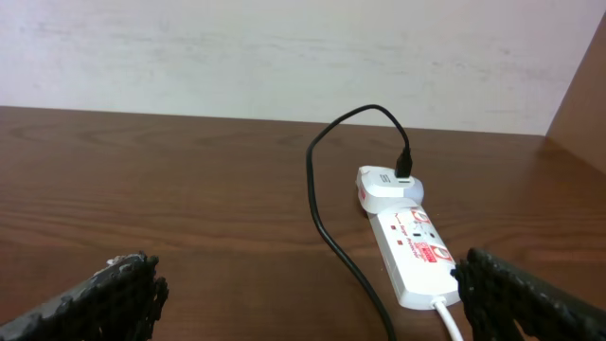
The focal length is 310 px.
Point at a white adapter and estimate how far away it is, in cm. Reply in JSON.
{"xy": [418, 259], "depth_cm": 29.3}
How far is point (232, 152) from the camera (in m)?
0.494
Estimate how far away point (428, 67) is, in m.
0.579
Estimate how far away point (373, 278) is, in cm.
29.9
